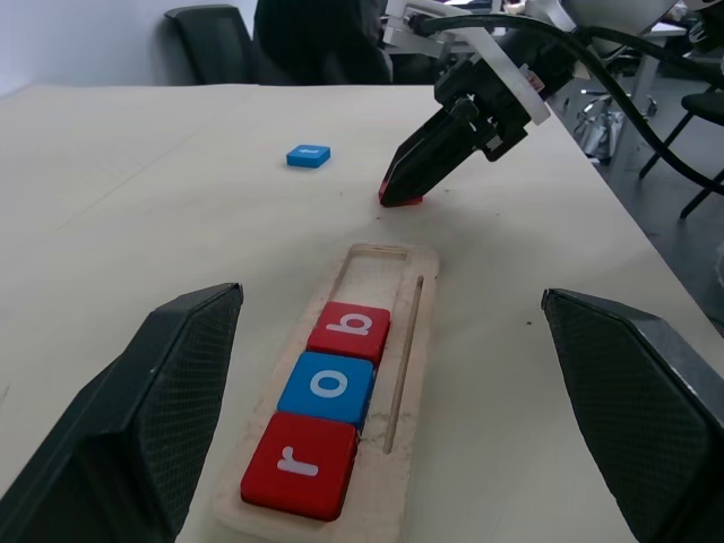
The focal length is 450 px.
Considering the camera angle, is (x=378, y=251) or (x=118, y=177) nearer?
(x=378, y=251)

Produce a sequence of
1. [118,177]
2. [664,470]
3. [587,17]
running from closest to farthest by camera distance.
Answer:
1. [664,470]
2. [587,17]
3. [118,177]

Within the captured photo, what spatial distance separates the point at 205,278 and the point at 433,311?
12.5 centimetres

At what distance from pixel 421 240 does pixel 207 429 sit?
0.669ft

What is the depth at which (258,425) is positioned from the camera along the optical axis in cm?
15.1

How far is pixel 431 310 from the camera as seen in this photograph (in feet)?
0.67

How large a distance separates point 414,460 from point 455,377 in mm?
42

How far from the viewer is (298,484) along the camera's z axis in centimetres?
12.8

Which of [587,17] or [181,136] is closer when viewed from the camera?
[587,17]

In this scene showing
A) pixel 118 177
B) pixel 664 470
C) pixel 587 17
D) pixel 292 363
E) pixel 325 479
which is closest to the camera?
pixel 664 470

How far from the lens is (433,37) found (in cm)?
23.4

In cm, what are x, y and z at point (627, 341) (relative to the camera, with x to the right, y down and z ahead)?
(4.3, 1.1, 7.2)

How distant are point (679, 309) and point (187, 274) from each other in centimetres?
25.6

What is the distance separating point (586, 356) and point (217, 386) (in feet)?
0.23

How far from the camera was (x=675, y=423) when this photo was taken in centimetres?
6.2

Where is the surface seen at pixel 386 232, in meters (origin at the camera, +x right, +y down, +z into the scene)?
(0.015, -0.026, 0.279)

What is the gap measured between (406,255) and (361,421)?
11.8 centimetres

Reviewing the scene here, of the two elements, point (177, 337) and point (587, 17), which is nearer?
point (177, 337)

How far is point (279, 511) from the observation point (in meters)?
0.13

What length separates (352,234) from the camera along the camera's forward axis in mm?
280

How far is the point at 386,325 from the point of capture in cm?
19.0

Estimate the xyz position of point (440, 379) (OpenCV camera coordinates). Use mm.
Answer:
(31, 42, 177)

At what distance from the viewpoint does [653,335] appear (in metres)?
0.07
